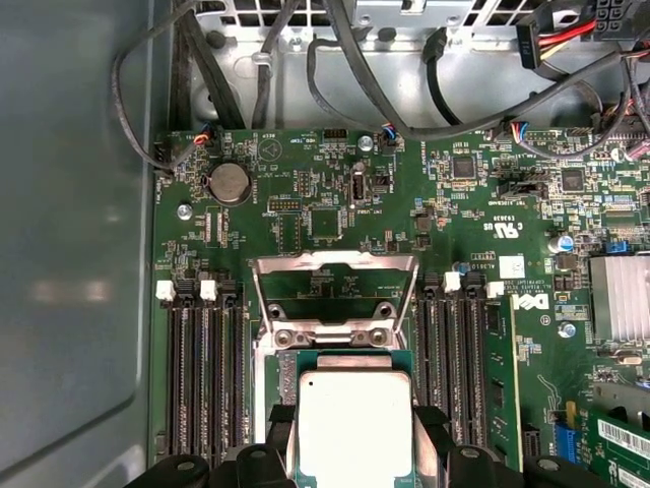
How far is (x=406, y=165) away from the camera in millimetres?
212

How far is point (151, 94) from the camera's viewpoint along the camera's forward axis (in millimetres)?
209

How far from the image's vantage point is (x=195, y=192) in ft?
0.687

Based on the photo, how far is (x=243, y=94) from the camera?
0.234 metres

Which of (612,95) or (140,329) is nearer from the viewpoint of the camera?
(140,329)

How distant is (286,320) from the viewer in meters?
0.197

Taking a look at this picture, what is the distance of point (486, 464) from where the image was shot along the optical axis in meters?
0.090

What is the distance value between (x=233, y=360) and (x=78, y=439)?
71 millimetres

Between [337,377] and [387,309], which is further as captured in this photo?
[387,309]

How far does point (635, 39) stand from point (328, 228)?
162 millimetres

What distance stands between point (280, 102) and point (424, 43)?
0.090 m

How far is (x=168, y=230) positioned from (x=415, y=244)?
0.128 metres

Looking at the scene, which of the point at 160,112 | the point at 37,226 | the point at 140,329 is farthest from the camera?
the point at 160,112

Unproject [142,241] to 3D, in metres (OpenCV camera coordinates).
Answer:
(-0.091, -0.004, 0.200)

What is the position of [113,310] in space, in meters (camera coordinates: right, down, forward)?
(-0.091, 0.026, 0.172)

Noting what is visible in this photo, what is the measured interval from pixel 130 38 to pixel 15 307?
14.0cm

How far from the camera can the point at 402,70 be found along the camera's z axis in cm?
23.2

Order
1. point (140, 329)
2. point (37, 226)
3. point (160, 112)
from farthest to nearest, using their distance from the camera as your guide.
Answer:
point (160, 112), point (140, 329), point (37, 226)

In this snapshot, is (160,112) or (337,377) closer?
(337,377)

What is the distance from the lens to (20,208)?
11.9 cm

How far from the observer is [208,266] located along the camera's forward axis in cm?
20.5

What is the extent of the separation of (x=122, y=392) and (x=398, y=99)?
207 millimetres

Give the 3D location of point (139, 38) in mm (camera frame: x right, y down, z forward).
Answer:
(-87, -99, 186)
